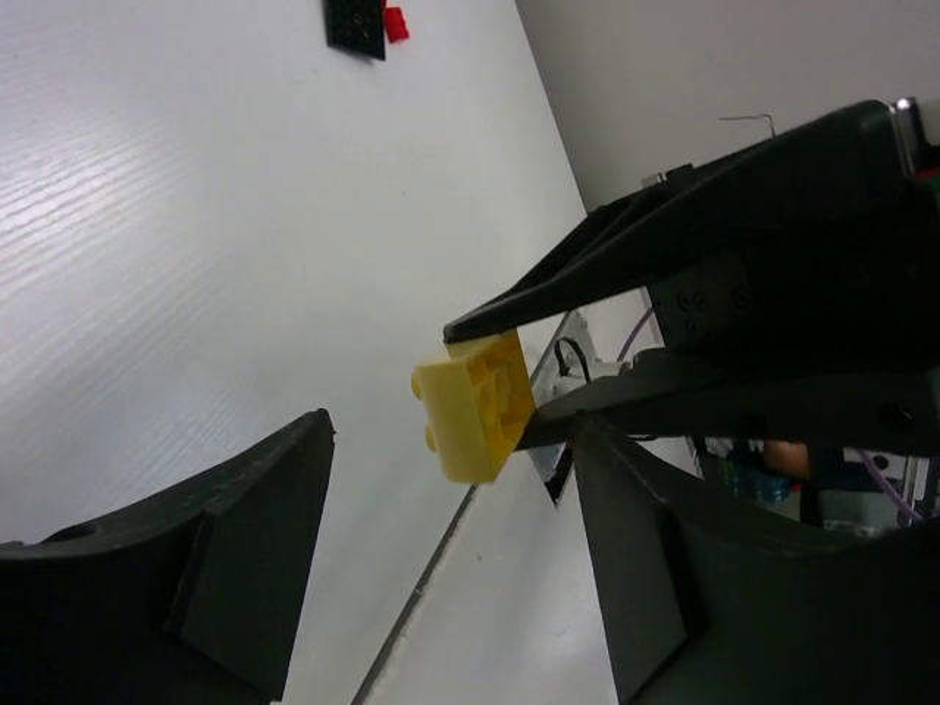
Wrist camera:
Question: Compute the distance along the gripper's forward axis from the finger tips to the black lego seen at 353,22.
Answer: About 0.370 m, forward only.

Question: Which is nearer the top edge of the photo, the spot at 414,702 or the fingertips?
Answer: The fingertips are nearer the top of the photo than the spot at 414,702.

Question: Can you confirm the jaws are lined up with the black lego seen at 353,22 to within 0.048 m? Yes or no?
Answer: no

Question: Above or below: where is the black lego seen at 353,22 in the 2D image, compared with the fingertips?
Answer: The black lego seen at 353,22 appears above the fingertips in the 2D image.

